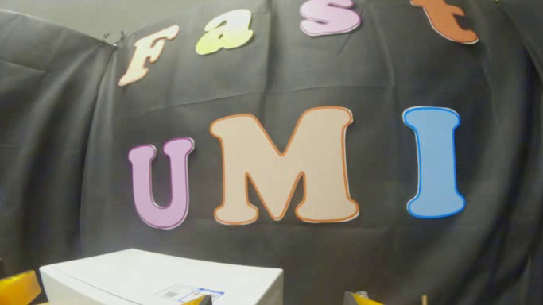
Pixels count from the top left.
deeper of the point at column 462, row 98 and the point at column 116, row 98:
The point at column 116, row 98
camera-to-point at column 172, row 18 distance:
92.4cm
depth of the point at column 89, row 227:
79.0cm
